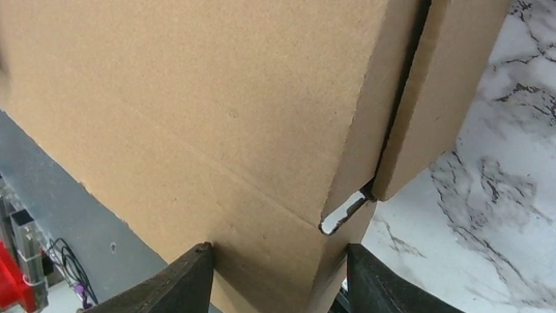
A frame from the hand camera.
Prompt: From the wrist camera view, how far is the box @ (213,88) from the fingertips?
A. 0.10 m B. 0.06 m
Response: B

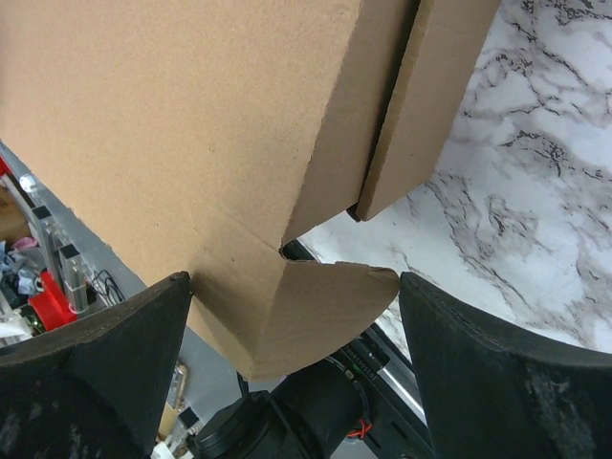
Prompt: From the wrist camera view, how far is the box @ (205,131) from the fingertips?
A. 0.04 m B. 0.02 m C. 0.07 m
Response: C

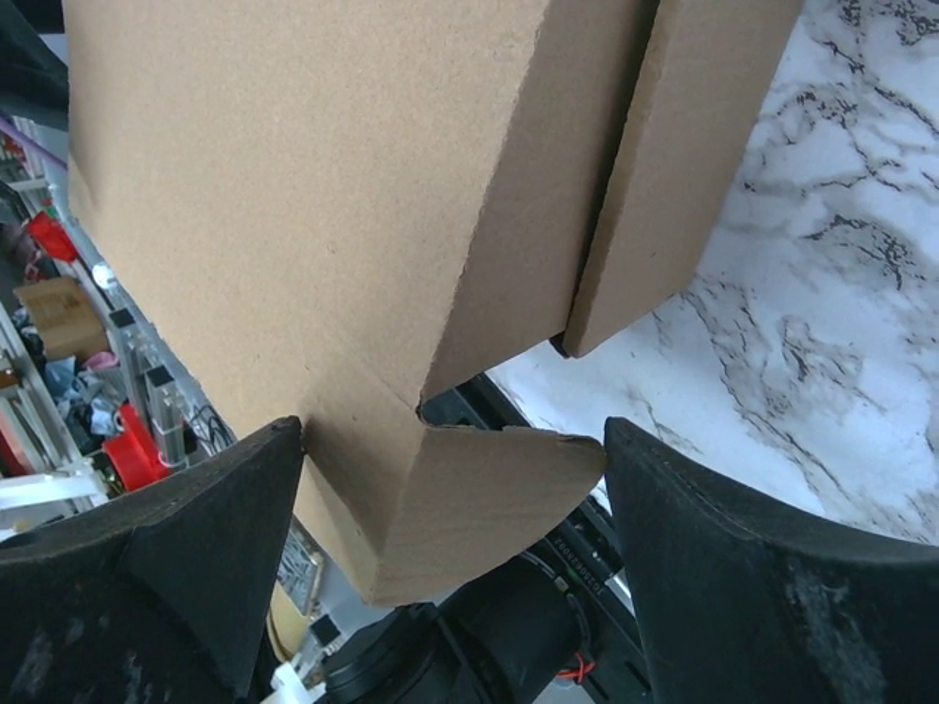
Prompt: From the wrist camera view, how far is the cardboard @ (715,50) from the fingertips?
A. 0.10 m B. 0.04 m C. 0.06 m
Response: A

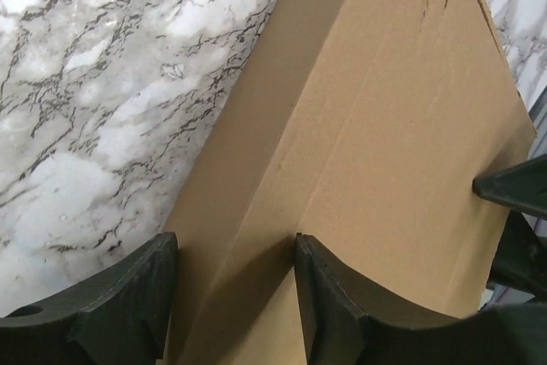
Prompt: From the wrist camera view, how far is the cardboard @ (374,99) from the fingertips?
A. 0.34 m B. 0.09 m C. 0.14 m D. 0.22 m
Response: B

